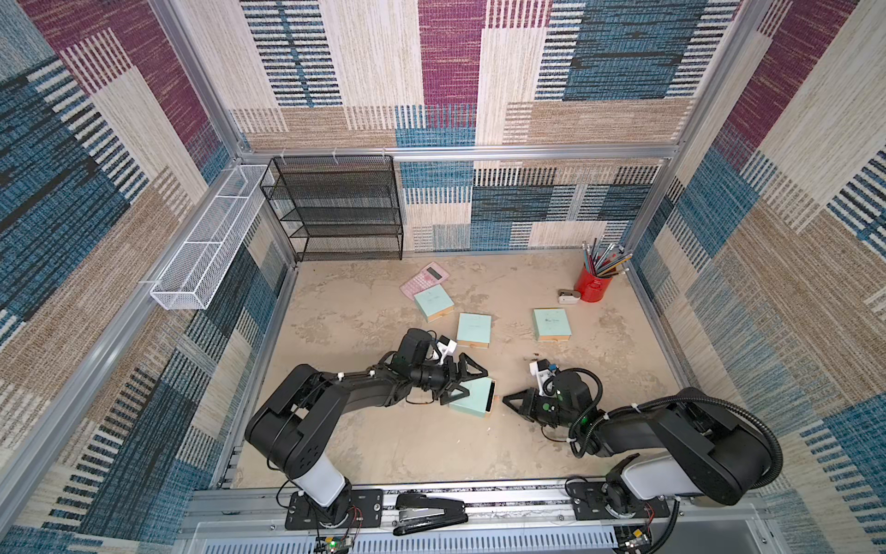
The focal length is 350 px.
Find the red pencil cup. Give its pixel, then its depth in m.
(591, 288), 1.039 m
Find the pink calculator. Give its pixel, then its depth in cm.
(432, 274), 114.6 cm
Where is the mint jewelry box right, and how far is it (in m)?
(550, 325), 1.007 m
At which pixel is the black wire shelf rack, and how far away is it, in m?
(322, 204), 1.107 m
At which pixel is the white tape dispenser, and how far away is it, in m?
(565, 297), 1.091 m
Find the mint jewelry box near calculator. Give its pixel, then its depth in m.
(434, 303), 1.059 m
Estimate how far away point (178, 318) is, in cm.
74.0
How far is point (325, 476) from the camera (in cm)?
58.2
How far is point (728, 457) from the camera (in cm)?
44.4
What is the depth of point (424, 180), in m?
1.052
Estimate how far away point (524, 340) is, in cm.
101.1
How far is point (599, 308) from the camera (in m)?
1.085
